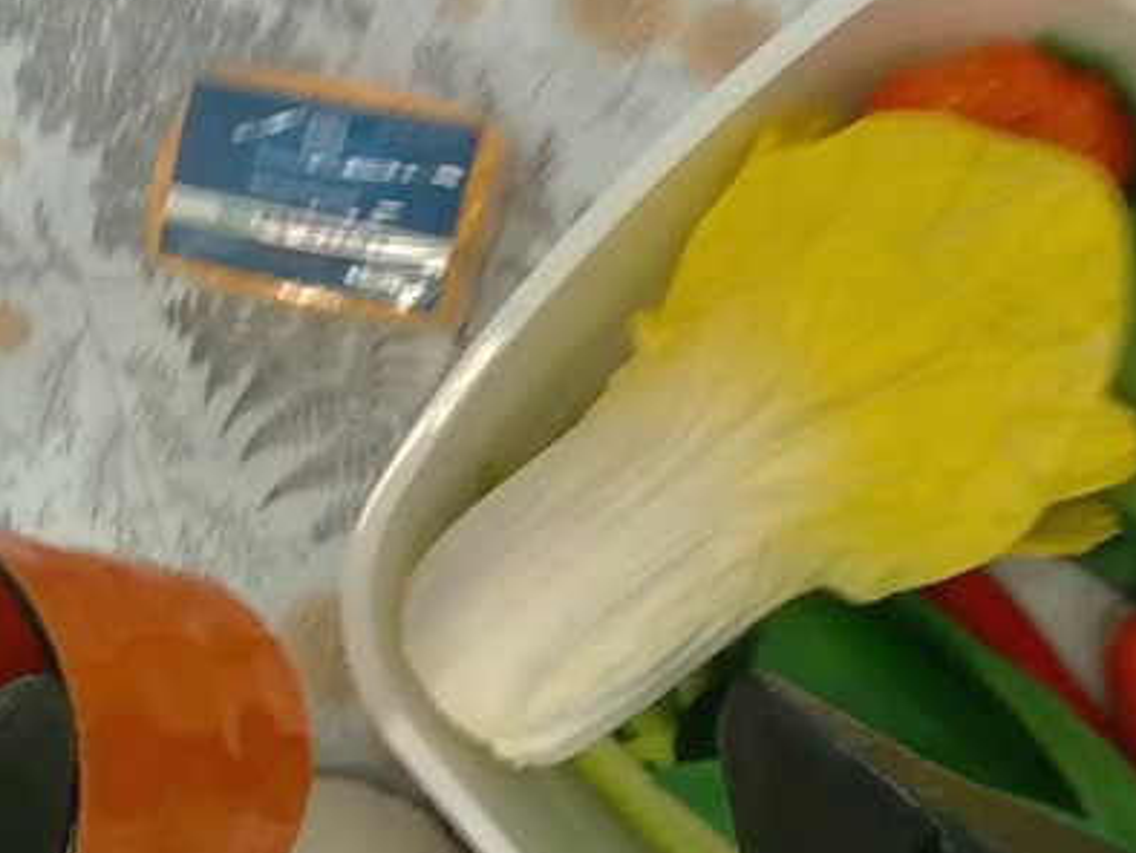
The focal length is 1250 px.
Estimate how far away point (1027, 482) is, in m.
0.304
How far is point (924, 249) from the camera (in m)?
0.295
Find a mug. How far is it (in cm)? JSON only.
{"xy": [160, 721], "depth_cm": 22.1}
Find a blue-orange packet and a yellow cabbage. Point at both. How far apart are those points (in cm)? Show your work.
Blue-orange packet: at (327, 188), depth ≈ 39.8 cm
Yellow cabbage: at (866, 384), depth ≈ 30.1 cm
Gap across the image ≈ 15.6 cm
Depth gap = 39.8 - 30.1 = 9.7 cm
Straight-line distance = sqrt(gap across the image^2 + depth gap^2) = sqrt(15.6^2 + 9.7^2) = 18.4 cm
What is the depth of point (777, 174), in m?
0.316
